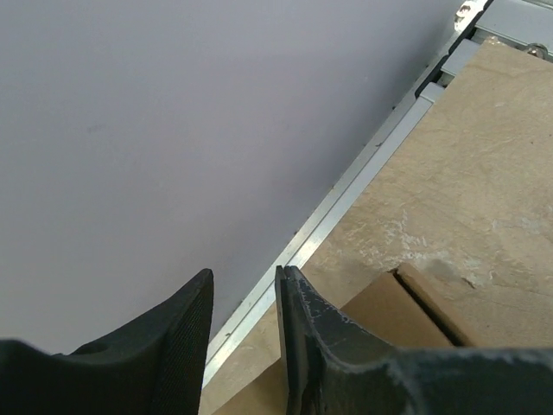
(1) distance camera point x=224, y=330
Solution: 0.221 meters
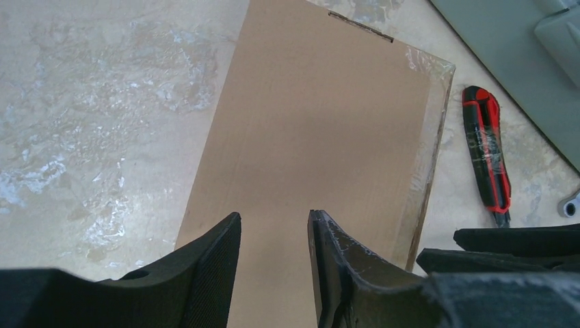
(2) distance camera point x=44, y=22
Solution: 0.236 meters
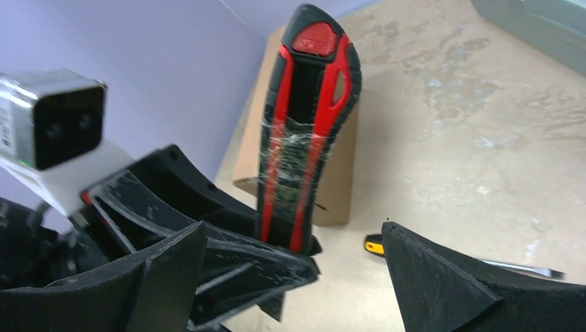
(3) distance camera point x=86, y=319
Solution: 0.062 meters
